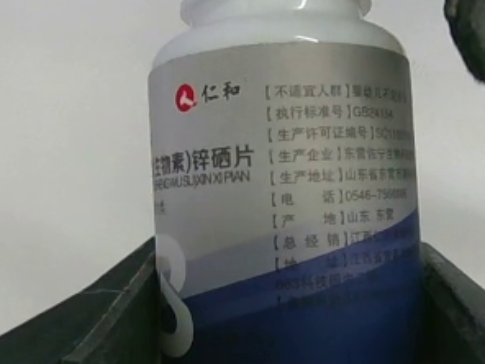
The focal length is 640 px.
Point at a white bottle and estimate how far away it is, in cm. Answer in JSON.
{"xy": [287, 236], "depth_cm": 10.1}
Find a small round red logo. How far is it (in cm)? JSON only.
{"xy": [185, 94], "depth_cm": 10.7}
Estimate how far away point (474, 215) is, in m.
0.480
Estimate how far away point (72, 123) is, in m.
0.514
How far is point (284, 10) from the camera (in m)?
0.107
